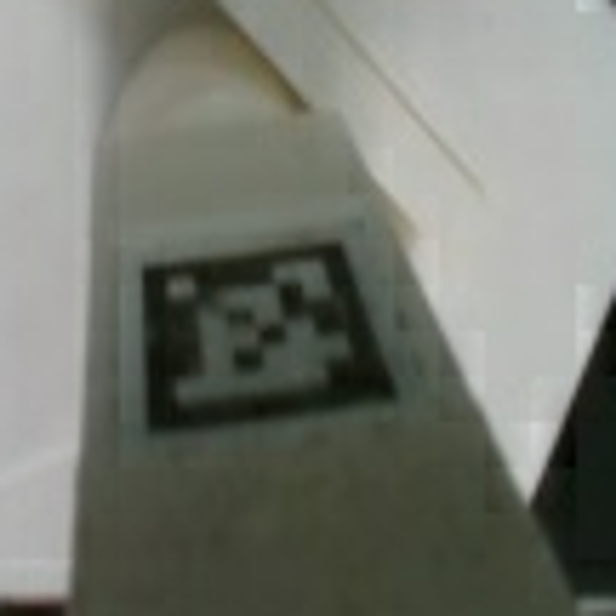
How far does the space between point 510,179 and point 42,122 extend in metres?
0.066

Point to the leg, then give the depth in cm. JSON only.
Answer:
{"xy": [481, 2], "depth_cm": 11.3}

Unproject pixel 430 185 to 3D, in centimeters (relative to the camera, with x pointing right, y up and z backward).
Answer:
(1.6, 0.9, -11.7)

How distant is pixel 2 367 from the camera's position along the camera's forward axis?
5.35 inches

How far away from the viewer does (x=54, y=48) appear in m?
0.128

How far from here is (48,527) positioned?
0.466 feet

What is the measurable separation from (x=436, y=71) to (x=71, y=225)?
0.185 feet

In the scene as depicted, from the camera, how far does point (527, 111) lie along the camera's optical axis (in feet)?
0.385

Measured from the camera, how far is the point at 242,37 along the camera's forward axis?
0.412ft

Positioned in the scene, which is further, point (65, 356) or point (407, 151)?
point (65, 356)

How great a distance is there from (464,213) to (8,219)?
0.218ft

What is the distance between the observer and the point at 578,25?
0.117 meters

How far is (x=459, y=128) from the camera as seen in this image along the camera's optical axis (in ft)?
0.381

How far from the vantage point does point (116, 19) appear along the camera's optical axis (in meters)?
0.129

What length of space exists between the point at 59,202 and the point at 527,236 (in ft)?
0.220

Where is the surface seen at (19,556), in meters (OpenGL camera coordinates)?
(-0.046, -0.022, -0.142)

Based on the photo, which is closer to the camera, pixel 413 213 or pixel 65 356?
pixel 413 213
